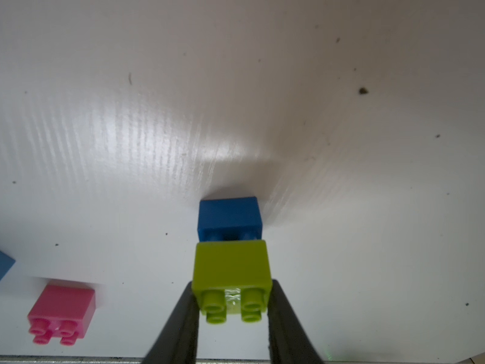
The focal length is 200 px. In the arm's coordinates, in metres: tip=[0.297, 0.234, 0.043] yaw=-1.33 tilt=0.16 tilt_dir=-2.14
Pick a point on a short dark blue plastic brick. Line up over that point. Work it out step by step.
Short dark blue plastic brick: pixel (229, 217)
Going straight down, the gripper lands at: (230, 295)
Gap right in the image ≈ 0.002 m
Gap up in the image ≈ 0.022 m
Image right, in the arm's axes = (cos(yaw), sin(yaw)) = (cos(-1.33), sin(-1.33)) = (0.238, -0.971)
Image up, in the arm's axes = (-sin(yaw), cos(yaw)) = (0.971, 0.238)
Move = gap right · image right + gap up · image up = 0.002 · (0.238, -0.971) + 0.022 · (0.971, 0.238) = (0.022, 0.003) m
Target = tip + move = (0.297, 0.234) + (0.022, 0.003) = (0.319, 0.237) m
Length of the move = √(0.022² + 0.003²) = 0.022 m
Lined up already (within 0.02 m)? 0.022 ≥ 0.02, so no
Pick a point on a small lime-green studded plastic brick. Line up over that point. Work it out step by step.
Small lime-green studded plastic brick: pixel (230, 267)
Going straight down, the gripper lands at: (230, 295)
Gap right in the image ≈ 0.000 m
Gap up in the image ≈ 0.020 m
Image right, in the arm's axes = (cos(yaw), sin(yaw)) = (cos(-1.33), sin(-1.33)) = (0.238, -0.971)
Image up, in the arm's axes = (-sin(yaw), cos(yaw)) = (0.971, 0.238)
Move = gap right · image right + gap up · image up = 0.000 · (0.238, -0.971) + 0.020 · (0.971, 0.238) = (0.019, 0.005) m
Target = tip + move = (0.297, 0.234) + (0.019, 0.005) = (0.316, 0.239) m
Length of the move = √(0.019² + 0.005²) = 0.01965 m
Lined up already (within 0.02 m)? 0.01965 < 0.02, so yes
